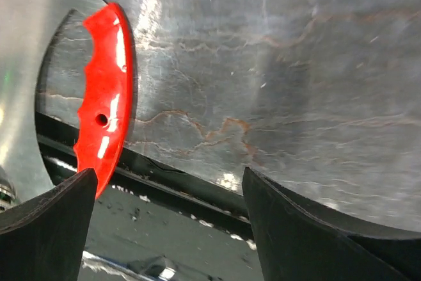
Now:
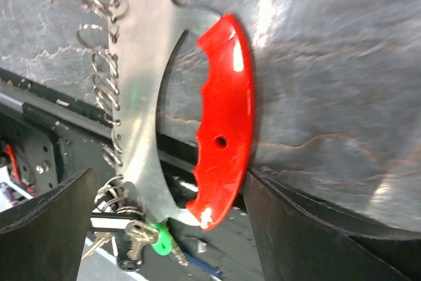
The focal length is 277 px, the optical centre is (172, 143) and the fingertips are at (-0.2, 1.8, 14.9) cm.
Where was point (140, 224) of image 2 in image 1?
[5, 205]
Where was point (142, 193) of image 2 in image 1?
[13, 173]
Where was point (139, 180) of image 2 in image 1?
[11, 160]
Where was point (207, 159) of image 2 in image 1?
[88, 136]
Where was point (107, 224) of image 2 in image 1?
out of view
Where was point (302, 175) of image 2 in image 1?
[151, 145]
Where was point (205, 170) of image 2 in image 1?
[86, 146]
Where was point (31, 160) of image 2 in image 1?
out of view
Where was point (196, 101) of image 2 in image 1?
[77, 79]
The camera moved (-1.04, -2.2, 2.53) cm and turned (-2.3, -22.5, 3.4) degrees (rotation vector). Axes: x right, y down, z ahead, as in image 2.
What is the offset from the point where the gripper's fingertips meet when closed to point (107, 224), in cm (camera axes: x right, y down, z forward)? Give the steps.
Match in image 1: out of view, so can't triangulate
Depth ≈ 18.9 cm
Right of the camera = (x - centre x) · depth / focal length = (107 - 172) · 18.9 / 277 = -4.4 cm
Down from the camera = (y - centre y) · depth / focal length = (224 - 143) · 18.9 / 277 = 5.5 cm
Offset = (right, down, depth) - fingertips = (-4.4, 5.5, 18.9) - (-0.2, 1.8, 14.9) = (-4.2, 3.7, 4.0) cm
If I closed now, would that point be between the fingertips? no
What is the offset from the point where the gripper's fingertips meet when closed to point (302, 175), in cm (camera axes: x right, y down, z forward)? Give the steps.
Match in image 1: (151, 145)
Lens distortion: small
Corrected for the turn = (151, 145) rotated by (2.3, 22.5, -3.4) degrees = (263, 131)
Disparity in y = 131 - 175 = -44 px
Pixels from centre = 131 - 143 = -12 px
Depth = (focal length · move down - pixels from centre · move ahead) / disparity = (277 · (-2.2) - (-12) · 2.53) / (-44) = (-609.4 - (-30.36)) / (-44) = -579.04 / (-44) = 13.2 cm
Right of the camera = (x - centre x) · depth / focal length = (302 - 172) · 13.2 / 277 = 6.2 cm
Down from the camera = (y - centre y) · depth / focal length = (175 - 143) · 13.2 / 277 = 1.5 cm
Offset = (right, down, depth) - fingertips = (6.2, 1.5, 13.2) - (-0.2, 1.8, 14.9) = (6.4, -0.3, -1.7) cm
If I closed now, would that point be between the fingertips? no
